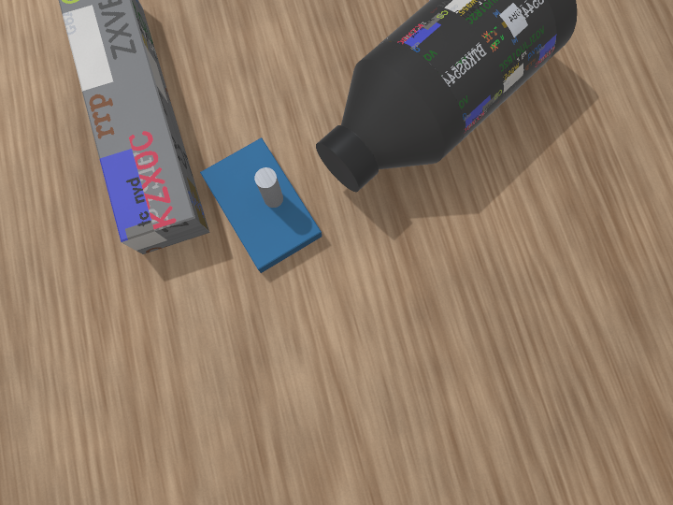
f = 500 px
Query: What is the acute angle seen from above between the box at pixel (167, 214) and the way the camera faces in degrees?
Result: 19 degrees
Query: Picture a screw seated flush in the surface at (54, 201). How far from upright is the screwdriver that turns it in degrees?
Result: 0 degrees
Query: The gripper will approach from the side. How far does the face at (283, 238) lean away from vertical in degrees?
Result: 90 degrees
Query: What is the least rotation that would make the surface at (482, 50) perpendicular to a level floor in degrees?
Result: 67 degrees
